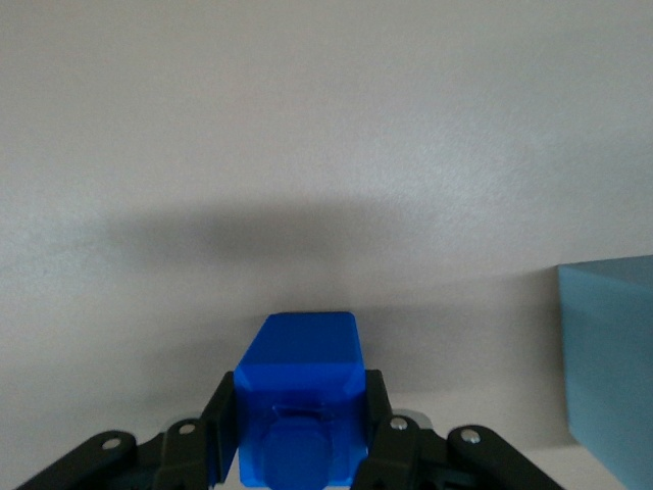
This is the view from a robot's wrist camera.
- How far apart are the surface at (630,78) and the surface at (634,121) in real space, point to point? Give it in mm.
- 22 mm
- Compute the depth of the surface at (634,121) in camera coordinates. Give it in mm.
- 197 mm
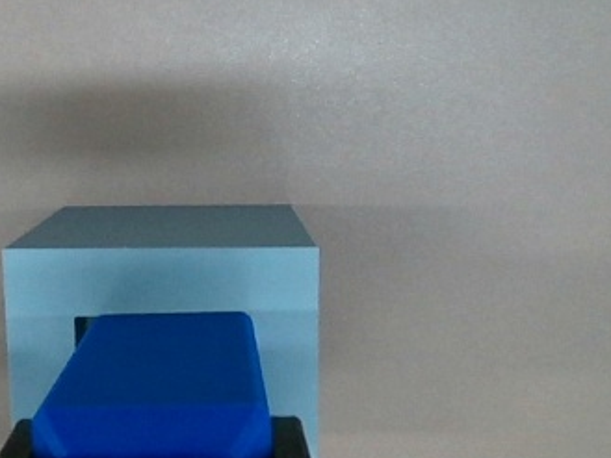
- How far apart are the surface at (127,221) and the surface at (504,160) in real space, point to point? Give it in mm.
- 149 mm
- Compute the depth of the surface at (400,369) in camera coordinates. Give it in mm.
- 303 mm
